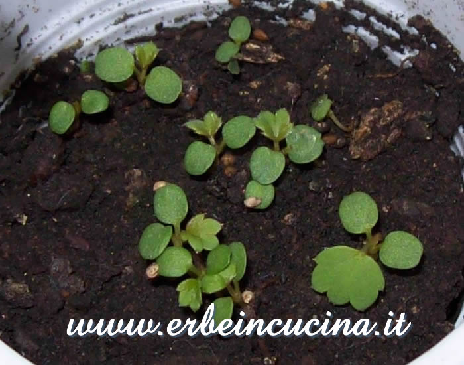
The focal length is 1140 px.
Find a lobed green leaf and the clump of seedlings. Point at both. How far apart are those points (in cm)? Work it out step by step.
Lobed green leaf: pixel (347, 277), depth ≈ 13.2 cm
Clump of seedlings: pixel (187, 261), depth ≈ 13.1 cm
Gap in the image plane ≈ 1.9 cm
Depth gap = 13.2 - 13.1 = 0.1 cm
Distance = sqrt(gap in the image plane^2 + depth gap^2) = sqrt(1.9^2 + 0.1^2) = 1.9 cm
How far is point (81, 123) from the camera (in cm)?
14.9
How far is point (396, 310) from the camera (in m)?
0.135
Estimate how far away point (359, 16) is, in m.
0.152
